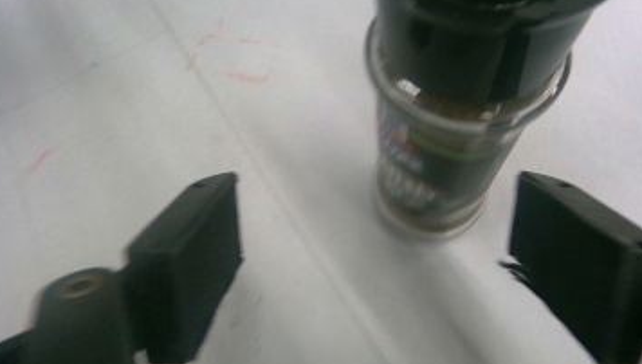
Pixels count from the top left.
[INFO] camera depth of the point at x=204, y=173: 7 in
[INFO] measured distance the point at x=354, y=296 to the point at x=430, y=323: 1 in
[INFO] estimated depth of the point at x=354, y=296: 5 in
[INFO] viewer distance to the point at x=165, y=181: 7 in
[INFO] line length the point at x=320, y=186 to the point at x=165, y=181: 3 in
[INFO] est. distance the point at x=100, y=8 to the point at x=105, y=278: 8 in
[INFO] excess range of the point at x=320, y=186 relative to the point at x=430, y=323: 1 in
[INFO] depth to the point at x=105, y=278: 3 in
